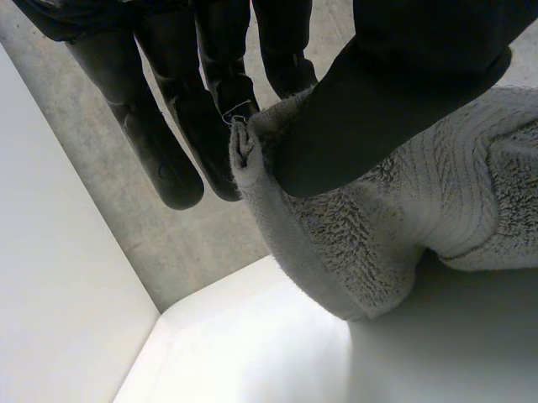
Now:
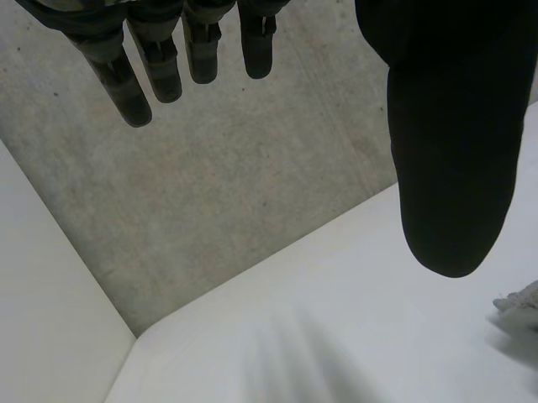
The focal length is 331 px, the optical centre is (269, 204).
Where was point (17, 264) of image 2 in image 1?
[49, 227]
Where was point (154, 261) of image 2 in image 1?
[181, 237]
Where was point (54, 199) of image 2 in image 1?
[86, 169]
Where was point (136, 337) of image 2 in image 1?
[160, 312]
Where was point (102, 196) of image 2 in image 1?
[132, 169]
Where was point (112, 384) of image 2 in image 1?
[136, 355]
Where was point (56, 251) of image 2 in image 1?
[86, 219]
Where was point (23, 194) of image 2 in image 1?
[56, 161]
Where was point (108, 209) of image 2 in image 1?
[138, 182]
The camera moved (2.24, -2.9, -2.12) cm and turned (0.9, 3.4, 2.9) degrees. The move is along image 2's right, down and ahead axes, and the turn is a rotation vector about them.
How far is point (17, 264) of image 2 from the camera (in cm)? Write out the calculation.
Same point in image 1: (49, 227)
Lens distortion: small
Corrected for the turn = (49, 227) rotated by (-0.9, -3.4, -2.9) degrees = (21, 245)
Parallax in y = 245 − 264 = -19 px
Pixels from centre = 245 − 204 = 41 px
Depth = (focal length × move down − pixels from centre × move ahead) / parallax = (331 × (-2.9) − 41 × (-2.12)) / (-19) = (-959.9 − (-86.92)) / (-19) = -872.98 / (-19) = 45.9 cm
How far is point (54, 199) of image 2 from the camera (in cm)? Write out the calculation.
Same point in image 1: (86, 169)
Lens distortion: small
Corrected for the turn = (86, 169) rotated by (-0.9, -3.4, -2.9) degrees = (58, 183)
Parallax in y = 183 − 199 = -16 px
Pixels from centre = 183 − 204 = -21 px
Depth = (focal length × move down − pixels from centre × move ahead) / parallax = (331 × (-2.9) − (-21) × (-2.12)) / (-16) = (-959.9 − 44.52) / (-16) = -1004.42 / (-16) = 62.8 cm
